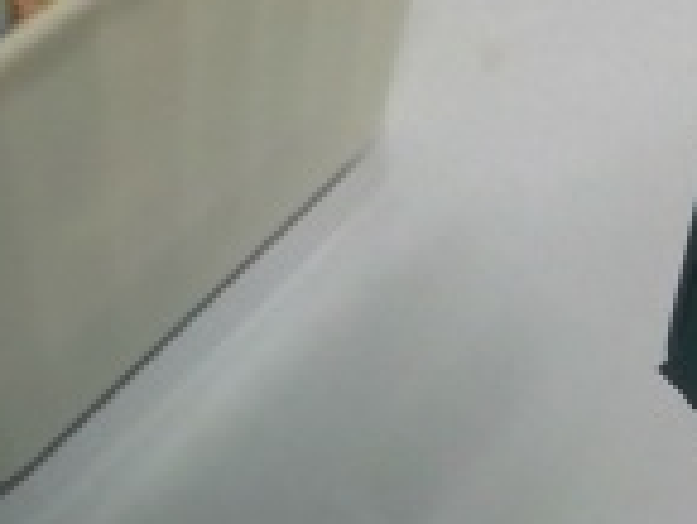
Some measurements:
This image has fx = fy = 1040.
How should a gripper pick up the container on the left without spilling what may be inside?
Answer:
Grip it firmly by its rim or walls and keep it level while lifting it slowly.
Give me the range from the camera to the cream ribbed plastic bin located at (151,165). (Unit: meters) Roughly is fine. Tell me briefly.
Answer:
Roughly 0.15 m from the viewpoint.
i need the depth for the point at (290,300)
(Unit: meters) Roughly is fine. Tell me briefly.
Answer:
It's about 0.19 m away.
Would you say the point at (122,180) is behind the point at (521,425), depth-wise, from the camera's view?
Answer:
no
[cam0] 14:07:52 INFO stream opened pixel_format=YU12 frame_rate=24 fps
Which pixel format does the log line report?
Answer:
YU12
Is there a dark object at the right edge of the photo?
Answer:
Yes, a dark object pokes in at the right edge.
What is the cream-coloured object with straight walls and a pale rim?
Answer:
It looks like a plastic bin or box, seen from one side.
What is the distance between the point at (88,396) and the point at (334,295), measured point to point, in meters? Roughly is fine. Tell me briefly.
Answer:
About 0.05 m apart.
